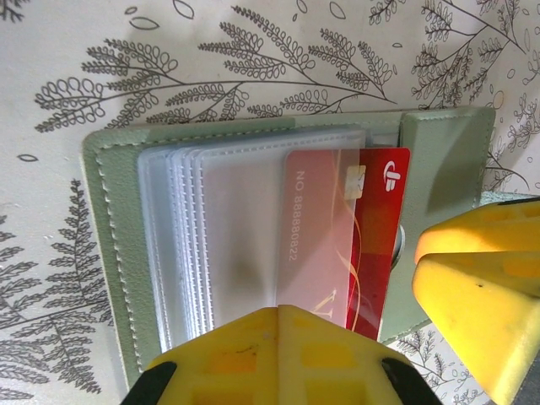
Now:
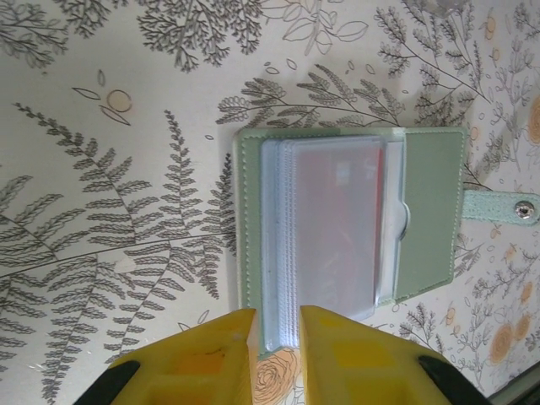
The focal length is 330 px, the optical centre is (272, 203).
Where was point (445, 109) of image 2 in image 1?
[458, 68]
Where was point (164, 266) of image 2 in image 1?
out of view
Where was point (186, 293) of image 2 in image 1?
[37, 399]
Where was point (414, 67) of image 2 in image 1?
[413, 4]
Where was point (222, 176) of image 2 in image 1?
[70, 219]
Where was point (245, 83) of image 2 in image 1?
[88, 50]
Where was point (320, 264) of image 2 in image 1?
hidden
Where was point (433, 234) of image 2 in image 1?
hidden
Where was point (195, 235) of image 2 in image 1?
[35, 317]
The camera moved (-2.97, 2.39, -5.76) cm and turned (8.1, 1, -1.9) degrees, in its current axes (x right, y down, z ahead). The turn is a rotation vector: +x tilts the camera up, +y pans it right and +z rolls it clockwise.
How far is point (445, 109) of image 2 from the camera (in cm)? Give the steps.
Same point in image 1: (458, 68)
Lens distortion: small
Corrected for the turn = (458, 68) rotated by (-8.1, -1, 1.9) degrees = (446, 126)
Shift in y = 126 - 109 = 17 px
Pixels from centre = 126 - 203 = -77 px
Depth = (focal length · move down - pixels from centre · move ahead) / shift = (330 · 2.39 - (-77) · (-5.76)) / 17 = (788.7 - 443.52) / 17 = 345.18 / 17 = 20.3 cm
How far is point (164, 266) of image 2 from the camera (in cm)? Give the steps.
Same point in image 1: out of view, so can't triangulate
Depth ≈ 12.8 cm
